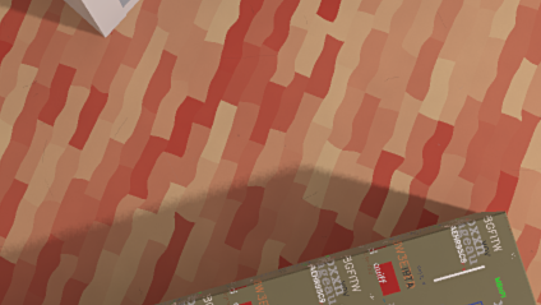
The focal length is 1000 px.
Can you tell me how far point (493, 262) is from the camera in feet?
1.66

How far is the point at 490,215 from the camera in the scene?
0.51 metres

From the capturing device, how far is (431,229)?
0.53m

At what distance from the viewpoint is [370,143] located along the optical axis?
0.56m

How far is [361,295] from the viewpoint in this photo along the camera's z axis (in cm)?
50.1

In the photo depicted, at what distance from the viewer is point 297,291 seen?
49.9 cm

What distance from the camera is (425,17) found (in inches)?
22.32

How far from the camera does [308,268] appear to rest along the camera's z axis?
500mm

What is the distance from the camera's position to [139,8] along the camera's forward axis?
56.0 centimetres
